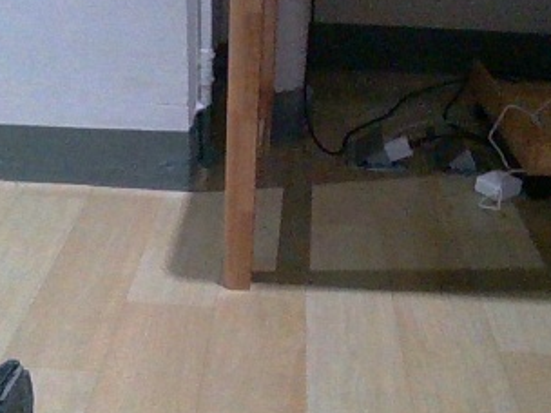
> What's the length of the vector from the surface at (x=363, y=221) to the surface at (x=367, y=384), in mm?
378
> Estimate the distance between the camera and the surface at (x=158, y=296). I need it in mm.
971
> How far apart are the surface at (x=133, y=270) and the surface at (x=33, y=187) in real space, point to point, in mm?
325
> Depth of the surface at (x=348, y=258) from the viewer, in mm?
1069
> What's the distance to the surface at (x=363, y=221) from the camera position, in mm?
1163
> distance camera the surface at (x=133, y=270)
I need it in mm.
1022
